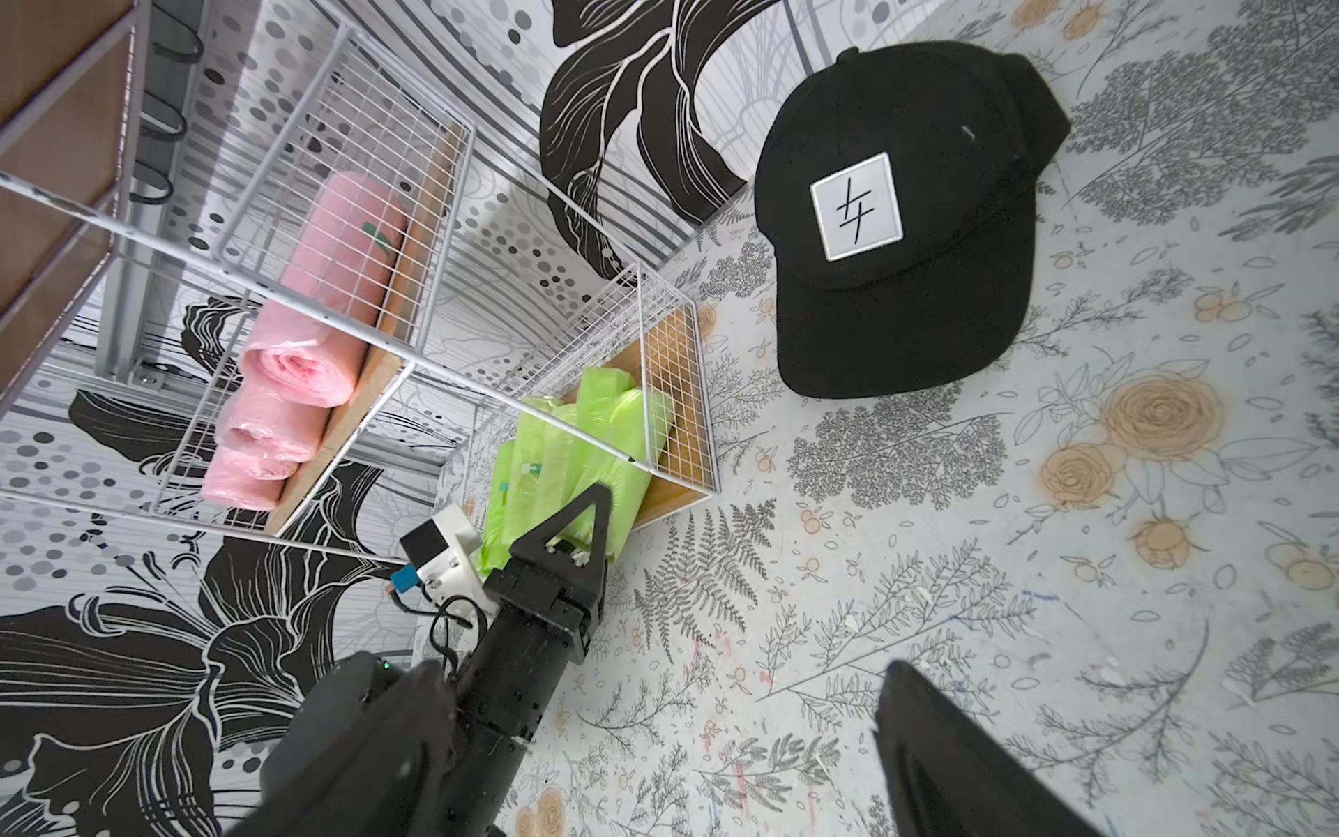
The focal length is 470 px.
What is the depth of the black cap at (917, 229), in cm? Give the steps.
Real size ≈ 19.5 cm
Endpoints: (900, 45), (933, 385)
Size in pixels = sqrt((933 - 900)^2 + (385 - 45)^2) = 342 px
Depth = focal length * real size / size in pixels = 470 * 19.5 / 342 = 26.8 cm
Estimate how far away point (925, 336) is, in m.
0.286
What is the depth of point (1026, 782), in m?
0.065
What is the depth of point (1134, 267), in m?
0.244
